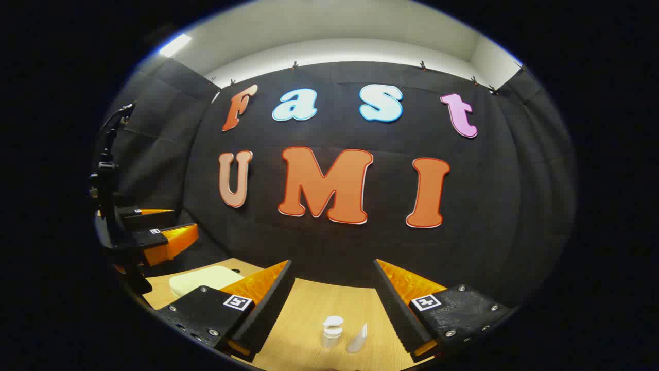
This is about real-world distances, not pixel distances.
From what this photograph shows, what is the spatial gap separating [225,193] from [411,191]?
2.634ft

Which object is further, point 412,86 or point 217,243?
point 217,243

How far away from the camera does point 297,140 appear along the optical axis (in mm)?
621

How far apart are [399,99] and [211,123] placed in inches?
39.42

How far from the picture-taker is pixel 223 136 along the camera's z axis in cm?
70.8

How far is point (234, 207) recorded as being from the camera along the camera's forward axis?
2.390 feet

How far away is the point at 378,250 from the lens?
601mm

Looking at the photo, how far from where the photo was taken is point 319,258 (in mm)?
655

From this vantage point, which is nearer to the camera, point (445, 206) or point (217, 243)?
point (445, 206)

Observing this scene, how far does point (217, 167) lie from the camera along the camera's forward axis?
71.2 centimetres

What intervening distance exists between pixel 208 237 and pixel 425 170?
1.060 meters

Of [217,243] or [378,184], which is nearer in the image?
[378,184]

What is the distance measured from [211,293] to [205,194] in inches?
34.71

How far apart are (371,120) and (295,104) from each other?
13.16 inches

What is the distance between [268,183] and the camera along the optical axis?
26.31 inches

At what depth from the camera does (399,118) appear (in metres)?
0.530

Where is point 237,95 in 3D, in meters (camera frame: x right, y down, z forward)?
(-0.521, -0.708, 0.702)

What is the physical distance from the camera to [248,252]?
73.2 cm

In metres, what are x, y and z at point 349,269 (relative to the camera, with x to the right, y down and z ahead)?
(0.093, 0.313, 0.637)

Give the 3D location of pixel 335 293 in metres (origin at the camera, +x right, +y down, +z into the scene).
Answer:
(0.041, 0.460, 0.645)

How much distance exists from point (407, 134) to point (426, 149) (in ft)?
0.310
